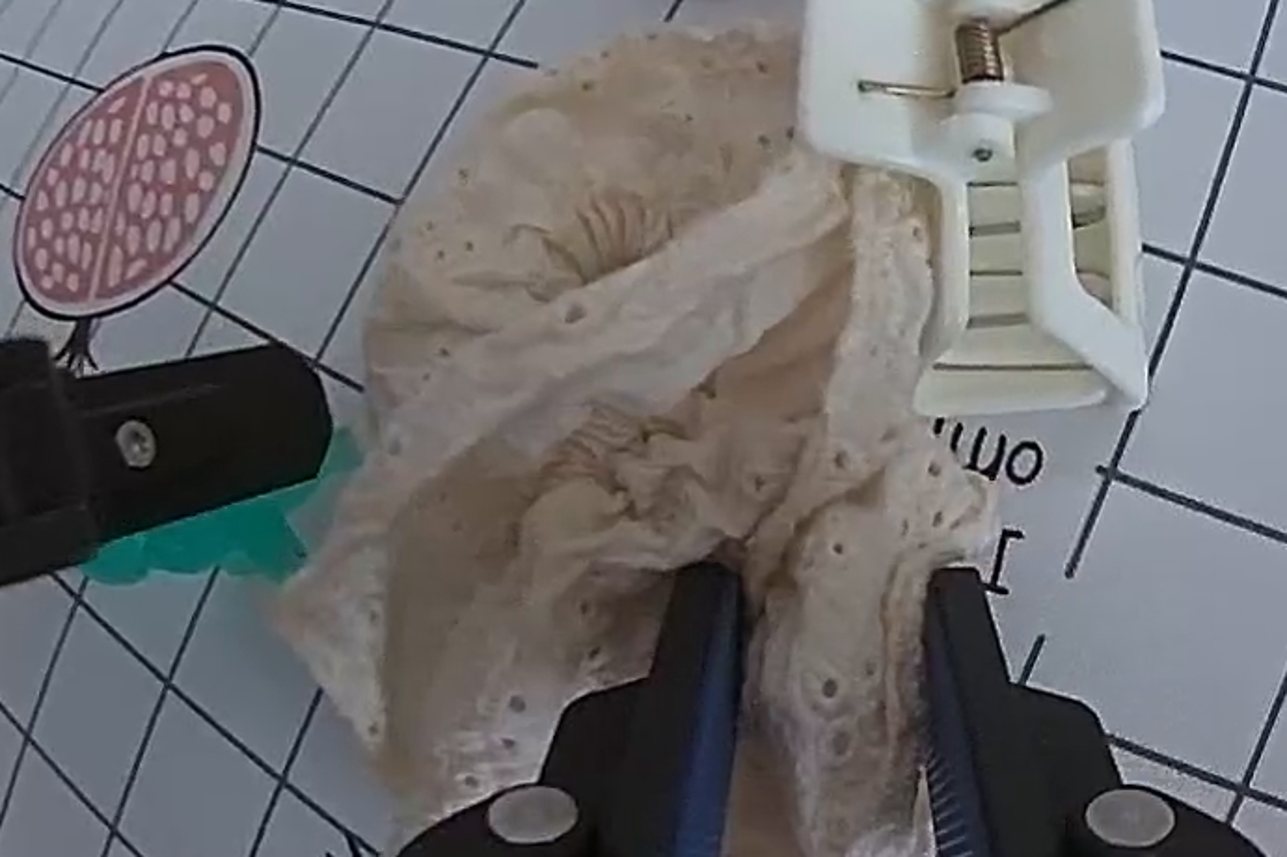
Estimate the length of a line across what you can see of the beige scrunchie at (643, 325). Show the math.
Real size: about 6.0 cm
Opposite edges: (364, 465), (944, 564)
Size in the image = sqrt((944 - 364)^2 + (564 - 465)^2) = 588 px
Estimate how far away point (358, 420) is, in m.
0.166
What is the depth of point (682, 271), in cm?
10.3
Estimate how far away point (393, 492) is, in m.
0.109
